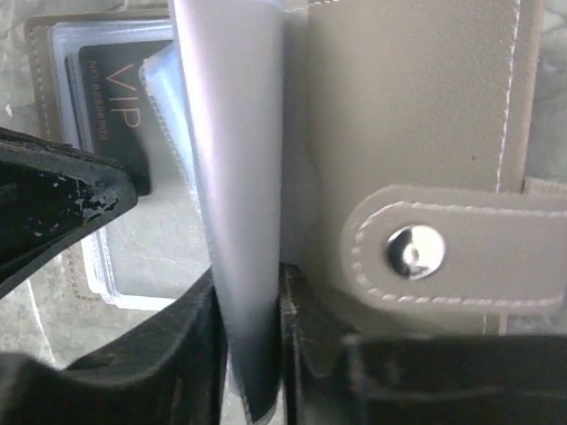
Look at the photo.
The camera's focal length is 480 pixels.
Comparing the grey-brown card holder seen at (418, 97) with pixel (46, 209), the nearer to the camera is the grey-brown card holder seen at (418, 97).
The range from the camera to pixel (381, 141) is 117 millimetres.
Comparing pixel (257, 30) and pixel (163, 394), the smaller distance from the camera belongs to pixel (163, 394).
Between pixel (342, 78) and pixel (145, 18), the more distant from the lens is pixel (145, 18).
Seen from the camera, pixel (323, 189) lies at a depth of 129 millimetres.
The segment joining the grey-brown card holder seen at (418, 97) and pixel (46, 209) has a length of 103 millimetres.
